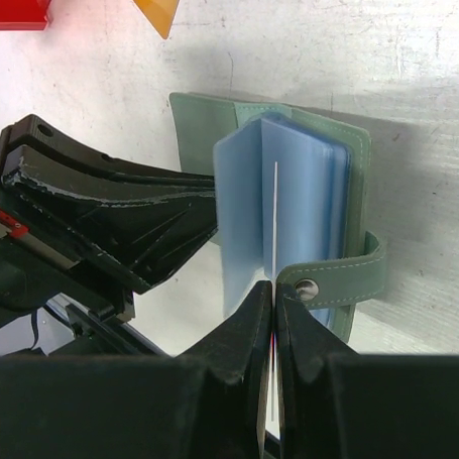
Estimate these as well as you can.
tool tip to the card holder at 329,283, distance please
2.1 cm
